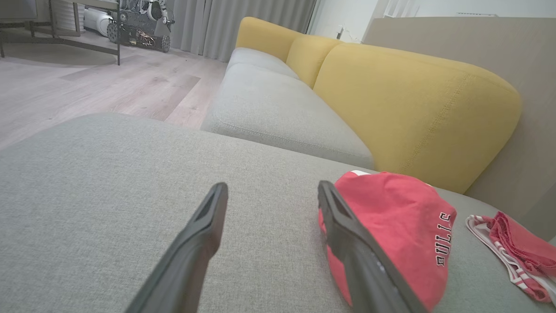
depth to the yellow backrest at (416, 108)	0.705 metres
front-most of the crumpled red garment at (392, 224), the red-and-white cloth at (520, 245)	the crumpled red garment
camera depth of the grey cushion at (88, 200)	0.230 metres
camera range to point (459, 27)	0.996 metres
